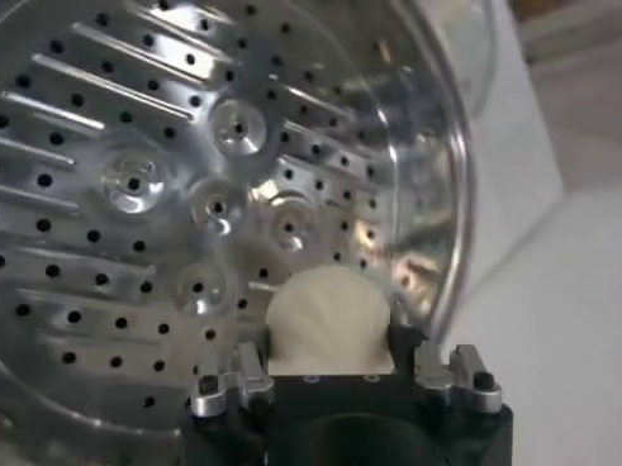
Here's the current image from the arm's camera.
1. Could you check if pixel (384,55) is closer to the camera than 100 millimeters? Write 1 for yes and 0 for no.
0
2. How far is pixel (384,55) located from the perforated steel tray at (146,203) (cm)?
approximately 18.0 centimeters
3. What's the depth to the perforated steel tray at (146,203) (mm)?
approximately 246 millimeters
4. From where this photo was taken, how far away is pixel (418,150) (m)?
approximately 0.298 meters
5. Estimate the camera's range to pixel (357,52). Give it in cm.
approximately 29.2 centimeters
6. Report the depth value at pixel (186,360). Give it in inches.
approximately 10.3 inches
